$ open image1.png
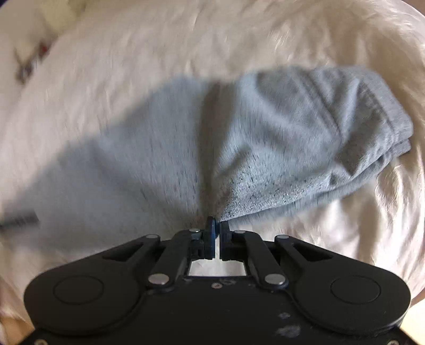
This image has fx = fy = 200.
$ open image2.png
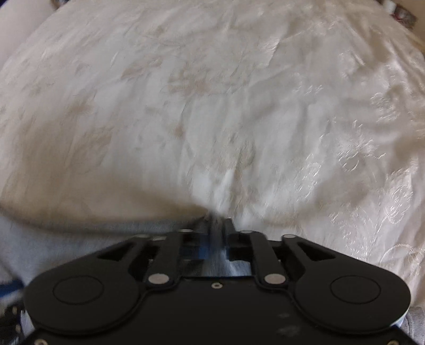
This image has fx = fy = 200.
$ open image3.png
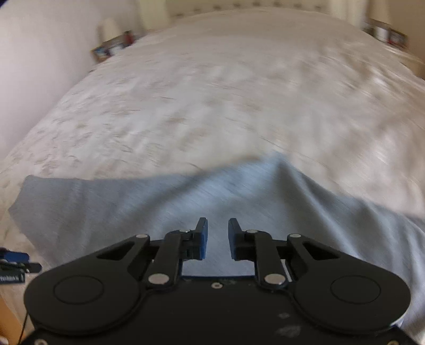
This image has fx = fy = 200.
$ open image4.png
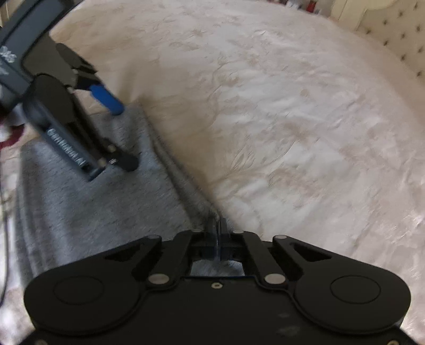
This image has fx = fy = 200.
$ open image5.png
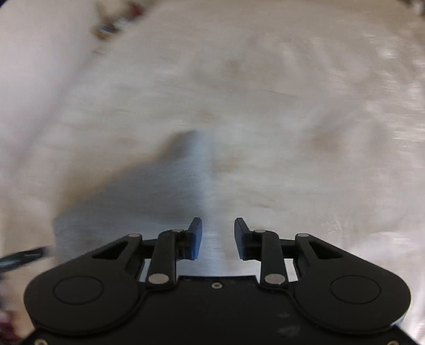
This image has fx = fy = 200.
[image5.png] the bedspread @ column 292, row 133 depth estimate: 26 cm
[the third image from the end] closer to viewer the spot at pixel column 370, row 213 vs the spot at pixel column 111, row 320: The spot at pixel column 111, row 320
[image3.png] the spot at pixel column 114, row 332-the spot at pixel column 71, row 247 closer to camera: The spot at pixel column 114, row 332
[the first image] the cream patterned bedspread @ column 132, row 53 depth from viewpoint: 32 cm
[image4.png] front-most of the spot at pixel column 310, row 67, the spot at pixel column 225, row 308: The spot at pixel column 225, row 308
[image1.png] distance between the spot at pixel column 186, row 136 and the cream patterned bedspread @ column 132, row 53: 27 cm
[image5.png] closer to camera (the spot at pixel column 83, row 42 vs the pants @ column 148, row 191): The pants @ column 148, row 191
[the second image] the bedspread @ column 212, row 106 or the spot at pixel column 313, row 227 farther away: The bedspread @ column 212, row 106
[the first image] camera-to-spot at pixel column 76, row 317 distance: 3 cm
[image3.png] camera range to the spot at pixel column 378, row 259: 13 cm
